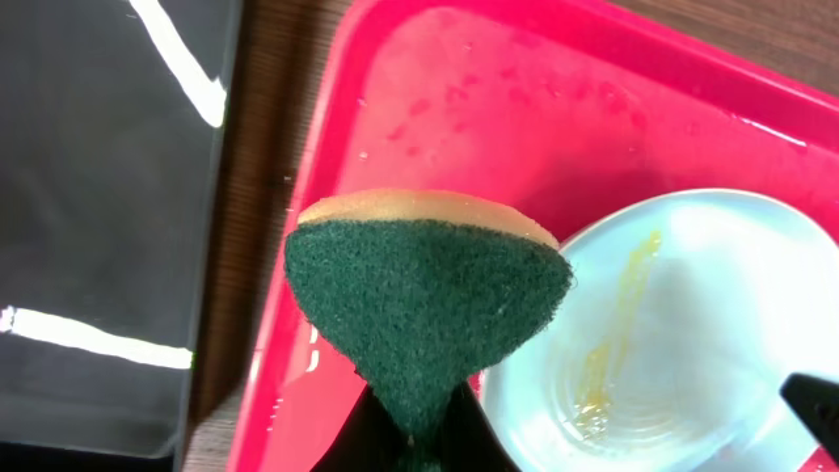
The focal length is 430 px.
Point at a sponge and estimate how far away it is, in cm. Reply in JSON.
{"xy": [429, 274], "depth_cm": 7.1}
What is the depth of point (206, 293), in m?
0.181
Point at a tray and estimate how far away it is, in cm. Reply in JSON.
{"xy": [543, 105], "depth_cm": 17.6}
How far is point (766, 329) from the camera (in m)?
0.213
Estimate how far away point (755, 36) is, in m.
0.181
